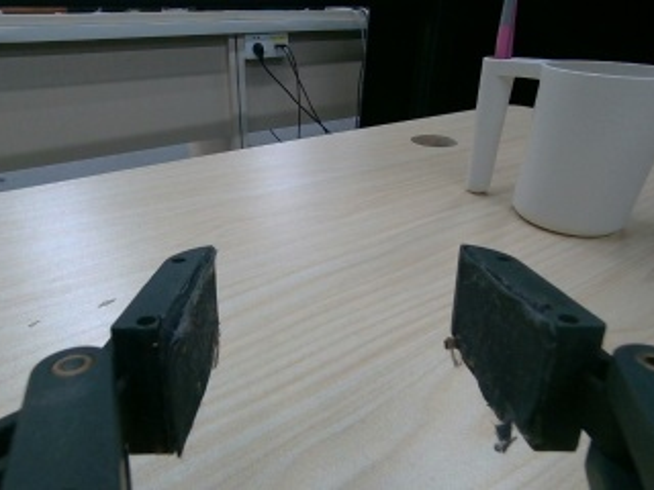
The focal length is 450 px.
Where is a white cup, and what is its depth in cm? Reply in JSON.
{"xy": [608, 105], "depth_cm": 23.9}
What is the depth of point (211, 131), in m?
1.572
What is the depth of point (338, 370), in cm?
18.3
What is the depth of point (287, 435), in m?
0.156
